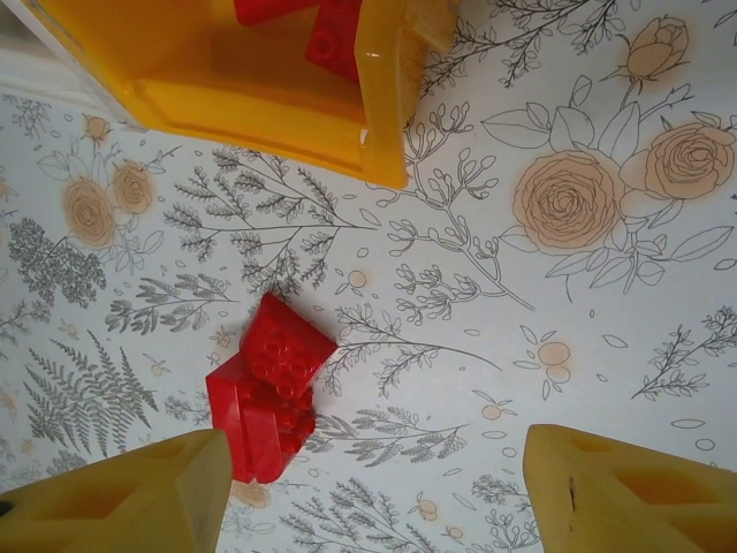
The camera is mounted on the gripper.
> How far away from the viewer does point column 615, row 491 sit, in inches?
2.5 inches
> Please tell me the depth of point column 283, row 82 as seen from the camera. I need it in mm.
195 millimetres
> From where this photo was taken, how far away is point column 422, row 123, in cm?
18.3 centimetres
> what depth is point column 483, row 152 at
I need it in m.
0.178 metres
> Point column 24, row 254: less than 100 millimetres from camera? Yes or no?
no
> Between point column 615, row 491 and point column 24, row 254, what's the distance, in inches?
14.1 inches
